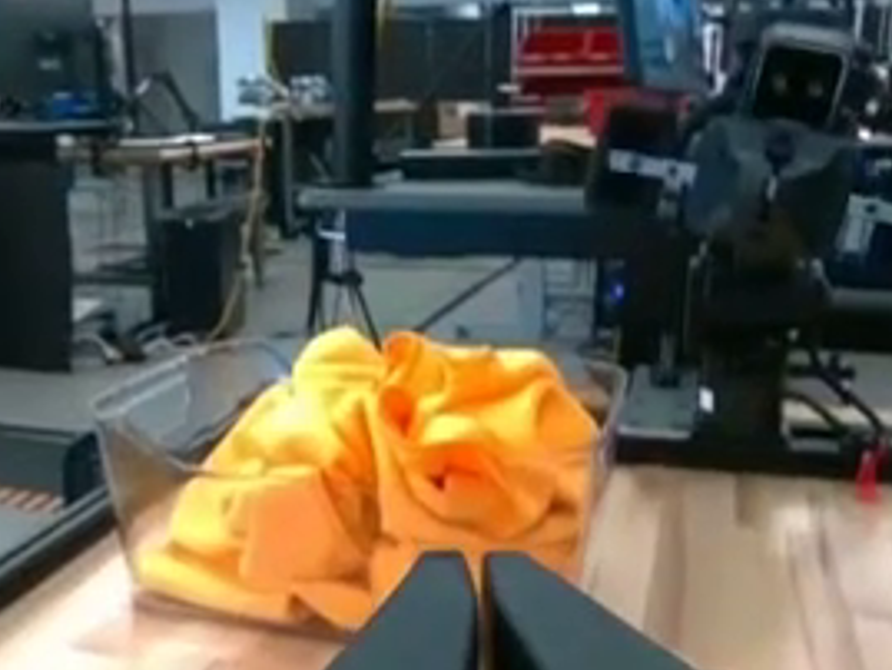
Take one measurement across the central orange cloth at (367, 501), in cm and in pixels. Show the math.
Physical size ≈ 15.5 cm
Edges: (348, 627), (393, 335)
Apparent size = sqrt((393 - 348)^2 + (627 - 335)^2) = 295 px
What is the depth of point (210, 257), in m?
4.573
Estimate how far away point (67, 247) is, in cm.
414.4
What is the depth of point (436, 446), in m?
0.464
